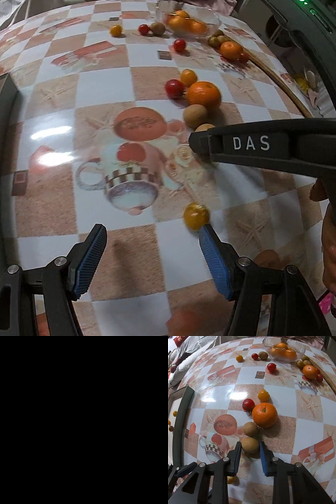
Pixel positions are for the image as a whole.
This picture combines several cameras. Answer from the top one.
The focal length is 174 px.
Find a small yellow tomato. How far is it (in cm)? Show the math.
Location: (196, 215)
Opposite edges: (185, 224), (206, 207)
Apparent span = √((206 - 185)² + (224 - 207)²) = 27 px
Physical span ≈ 2.2 cm
Distance = focal length × physical span / apparent span = 174 × 2.2 / 27 = 14.2 cm
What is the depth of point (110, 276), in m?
0.126
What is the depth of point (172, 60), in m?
0.203
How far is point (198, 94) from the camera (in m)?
0.157
